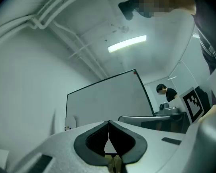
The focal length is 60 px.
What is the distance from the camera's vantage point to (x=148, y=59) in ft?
9.436

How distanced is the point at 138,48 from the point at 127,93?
9.416ft

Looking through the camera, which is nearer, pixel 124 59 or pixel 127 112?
pixel 127 112

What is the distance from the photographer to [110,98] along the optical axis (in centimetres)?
70.5

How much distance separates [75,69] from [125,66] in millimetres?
2535

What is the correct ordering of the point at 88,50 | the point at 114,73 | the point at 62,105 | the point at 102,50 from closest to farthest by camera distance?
1. the point at 62,105
2. the point at 88,50
3. the point at 102,50
4. the point at 114,73

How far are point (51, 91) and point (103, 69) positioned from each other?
99.96 inches

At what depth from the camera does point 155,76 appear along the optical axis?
3.881 metres

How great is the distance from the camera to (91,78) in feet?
9.865

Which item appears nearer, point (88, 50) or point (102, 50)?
point (88, 50)

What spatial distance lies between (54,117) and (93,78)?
2.672m

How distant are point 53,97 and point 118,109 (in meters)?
1.328

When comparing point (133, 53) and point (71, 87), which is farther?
point (133, 53)

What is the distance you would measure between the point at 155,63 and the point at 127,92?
12.986ft

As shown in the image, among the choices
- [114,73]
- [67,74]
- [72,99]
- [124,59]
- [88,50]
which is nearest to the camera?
[72,99]

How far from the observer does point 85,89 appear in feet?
2.995

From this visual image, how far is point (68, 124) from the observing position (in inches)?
28.38

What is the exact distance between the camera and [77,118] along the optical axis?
0.731 m

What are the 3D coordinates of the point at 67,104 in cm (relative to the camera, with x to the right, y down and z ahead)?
(-73.0, 32.4, 91.4)

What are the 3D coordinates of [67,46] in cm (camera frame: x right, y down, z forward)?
(-152.7, -157.7, 183.2)

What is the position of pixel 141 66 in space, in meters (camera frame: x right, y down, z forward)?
(2.010, -1.232, 3.259)

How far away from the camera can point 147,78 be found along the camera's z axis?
13.395ft

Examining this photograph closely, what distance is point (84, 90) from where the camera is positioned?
90.5 centimetres
